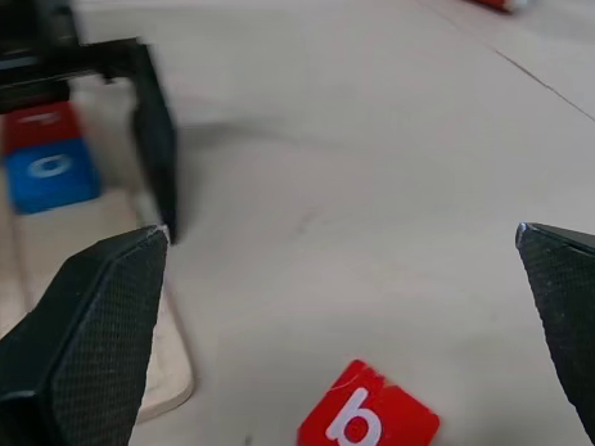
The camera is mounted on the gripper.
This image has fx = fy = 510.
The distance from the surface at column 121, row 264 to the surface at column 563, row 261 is 7.2 centimeters.
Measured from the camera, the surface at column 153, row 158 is 17.5 centimeters away.
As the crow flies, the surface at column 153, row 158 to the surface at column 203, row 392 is 7.9 centimeters.
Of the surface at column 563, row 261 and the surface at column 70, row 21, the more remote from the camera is the surface at column 70, row 21.
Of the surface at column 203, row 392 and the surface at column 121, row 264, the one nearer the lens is the surface at column 121, row 264.
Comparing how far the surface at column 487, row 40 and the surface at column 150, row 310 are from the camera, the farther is the surface at column 487, row 40.
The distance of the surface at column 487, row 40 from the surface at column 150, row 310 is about 29.8 centimeters.
